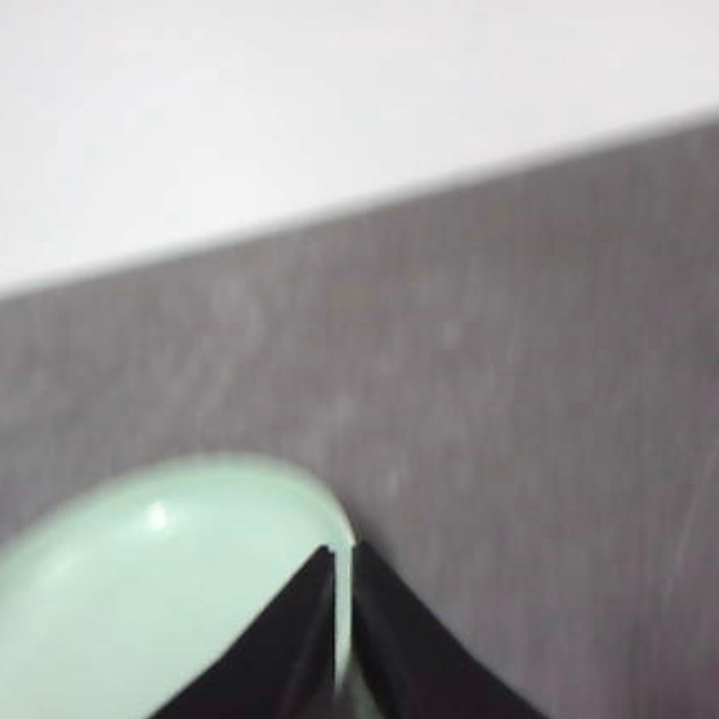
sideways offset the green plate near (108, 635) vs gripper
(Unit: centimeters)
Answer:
10.3 cm left.
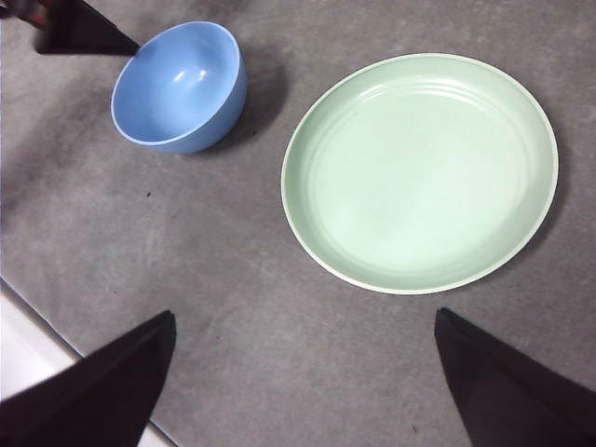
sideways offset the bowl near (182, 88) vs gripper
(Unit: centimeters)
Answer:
12.7 cm left.
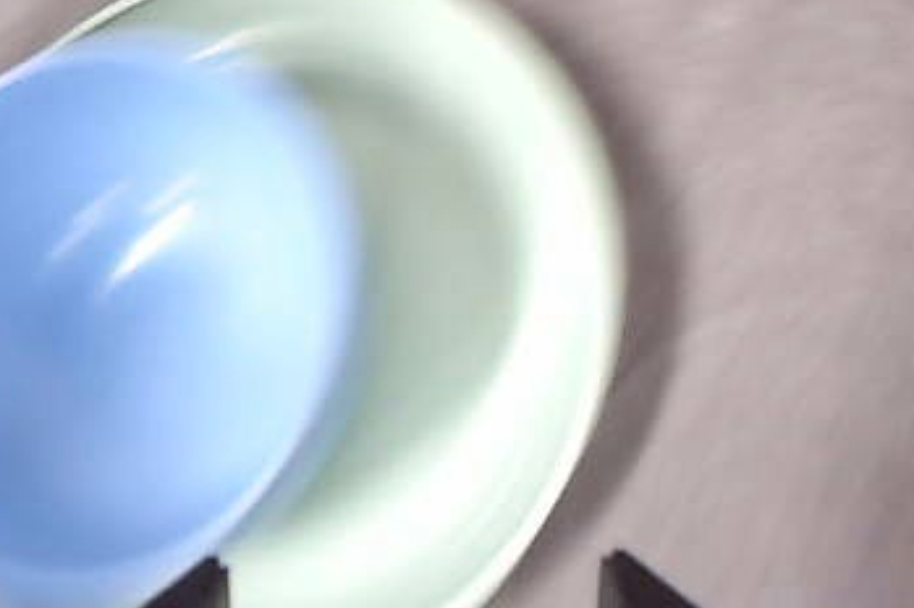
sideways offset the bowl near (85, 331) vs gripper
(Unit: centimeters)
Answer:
8.7 cm left.
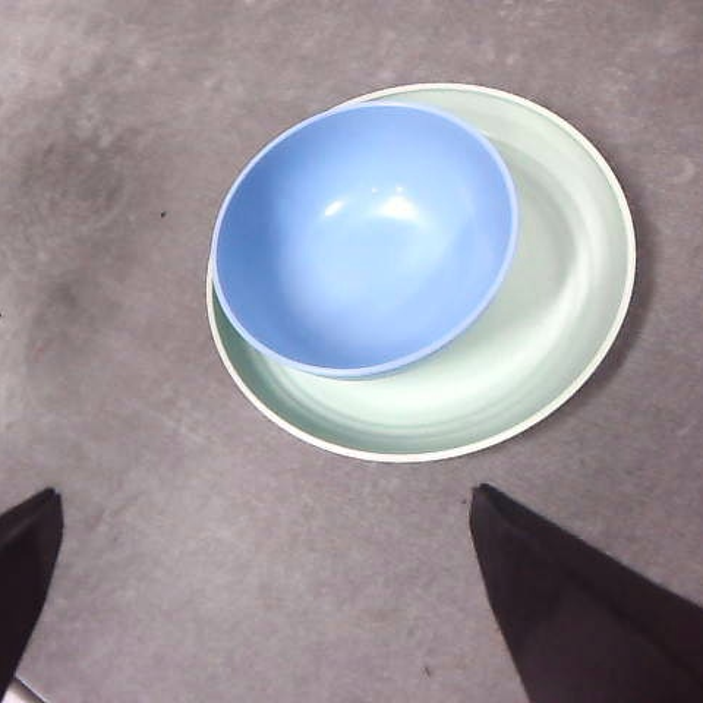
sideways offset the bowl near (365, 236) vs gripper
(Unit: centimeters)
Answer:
5.3 cm right.
